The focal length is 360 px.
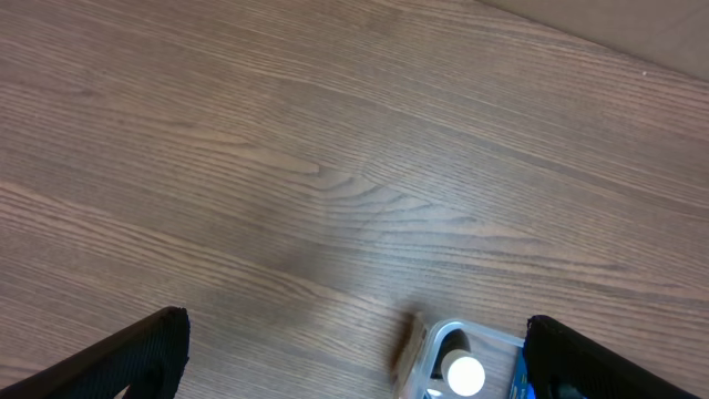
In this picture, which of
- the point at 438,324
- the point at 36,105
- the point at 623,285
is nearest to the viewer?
the point at 438,324

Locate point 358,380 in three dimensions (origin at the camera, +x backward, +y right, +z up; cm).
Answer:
(-38.3, 0.2, -19.2)

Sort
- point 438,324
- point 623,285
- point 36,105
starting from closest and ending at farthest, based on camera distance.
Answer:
point 438,324, point 36,105, point 623,285

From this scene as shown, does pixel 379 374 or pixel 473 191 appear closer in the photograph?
pixel 379 374

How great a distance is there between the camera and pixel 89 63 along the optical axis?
1.292 ft

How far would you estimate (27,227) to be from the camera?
1.221ft

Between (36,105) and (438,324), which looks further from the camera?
(36,105)

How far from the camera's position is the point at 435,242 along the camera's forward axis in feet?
1.32

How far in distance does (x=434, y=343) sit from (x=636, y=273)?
0.29m

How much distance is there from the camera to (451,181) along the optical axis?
0.41 meters

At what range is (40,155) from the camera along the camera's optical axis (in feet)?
1.25

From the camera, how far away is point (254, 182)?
39.5 cm

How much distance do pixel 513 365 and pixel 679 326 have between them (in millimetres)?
207

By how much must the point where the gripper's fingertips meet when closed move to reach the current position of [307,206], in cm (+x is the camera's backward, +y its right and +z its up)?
(-30.1, -5.3, 2.7)

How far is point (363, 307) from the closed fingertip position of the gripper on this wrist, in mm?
307

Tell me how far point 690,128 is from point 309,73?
0.47 metres

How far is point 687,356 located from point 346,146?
18.22 inches

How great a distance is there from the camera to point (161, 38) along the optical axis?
40.3 centimetres

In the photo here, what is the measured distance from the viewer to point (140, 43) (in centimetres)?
40.0

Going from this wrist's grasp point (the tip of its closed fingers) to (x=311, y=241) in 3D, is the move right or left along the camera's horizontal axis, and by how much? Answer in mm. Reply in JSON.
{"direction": "left", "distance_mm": 48}

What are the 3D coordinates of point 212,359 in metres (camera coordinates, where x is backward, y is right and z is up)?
(-0.373, -0.151, -0.166)

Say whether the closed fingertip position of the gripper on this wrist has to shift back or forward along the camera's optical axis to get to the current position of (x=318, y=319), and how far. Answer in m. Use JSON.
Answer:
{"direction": "forward", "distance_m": 0.290}

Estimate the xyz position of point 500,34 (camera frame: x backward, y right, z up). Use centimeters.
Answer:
(-43.4, 17.4, 20.1)

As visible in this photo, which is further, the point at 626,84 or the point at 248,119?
the point at 626,84

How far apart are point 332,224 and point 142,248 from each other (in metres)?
0.20

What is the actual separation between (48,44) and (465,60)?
47.1 centimetres

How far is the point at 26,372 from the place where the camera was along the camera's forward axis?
35.9 cm
